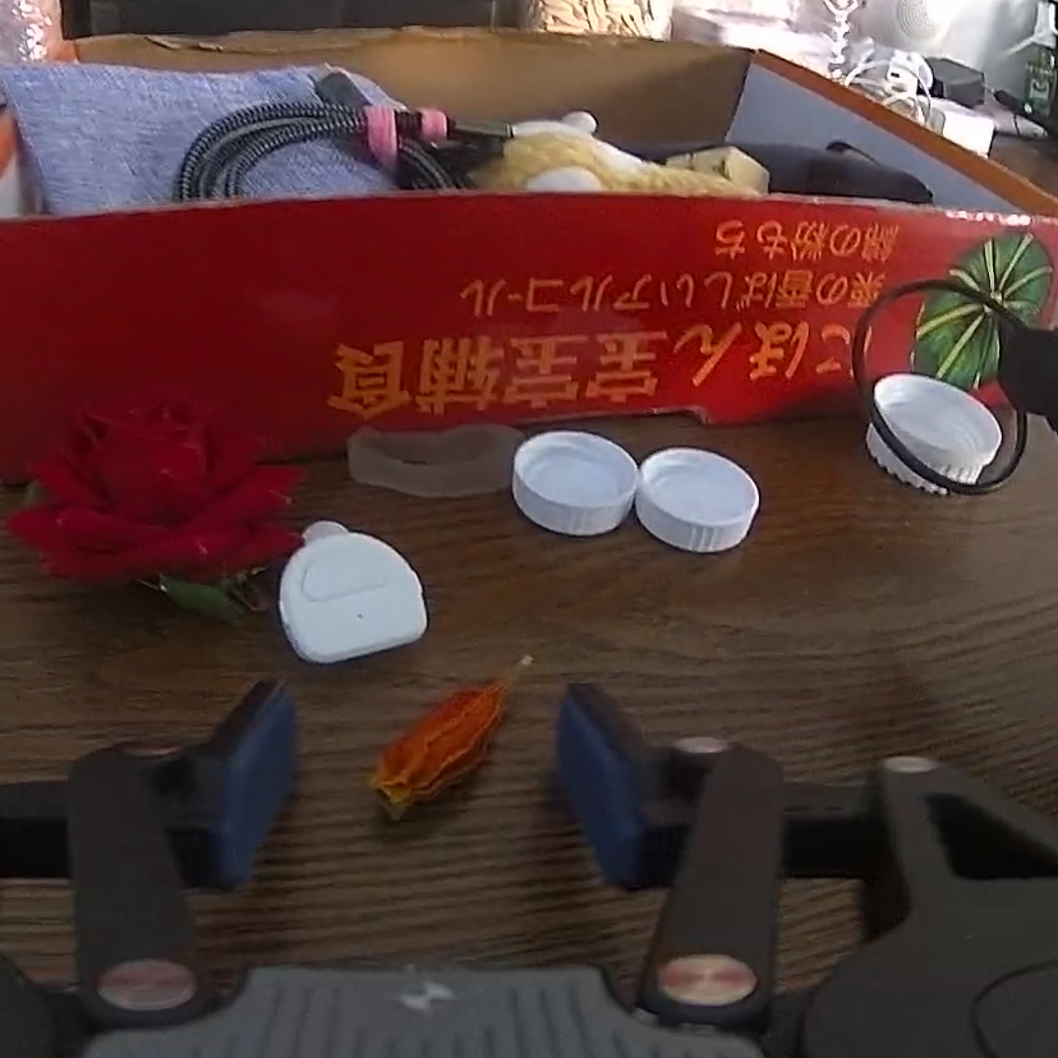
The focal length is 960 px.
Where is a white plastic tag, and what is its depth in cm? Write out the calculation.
Position in the image: (355, 605)
Opposite edges: (276, 606), (415, 571)
Apparent size = √((415 - 276)² + (606 - 571)²) = 143 px
Actual size ≈ 2.9 cm
Distance = focal length × actual size / apparent size = 960 × 2.9 / 143 = 19.5 cm
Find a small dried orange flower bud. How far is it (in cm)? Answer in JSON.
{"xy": [437, 750], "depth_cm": 15.7}
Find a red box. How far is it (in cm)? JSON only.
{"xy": [511, 332], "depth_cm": 22.4}
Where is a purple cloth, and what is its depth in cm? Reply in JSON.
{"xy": [132, 128], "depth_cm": 27.3}
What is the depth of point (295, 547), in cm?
19.0
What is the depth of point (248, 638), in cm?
19.0
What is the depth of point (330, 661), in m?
0.178
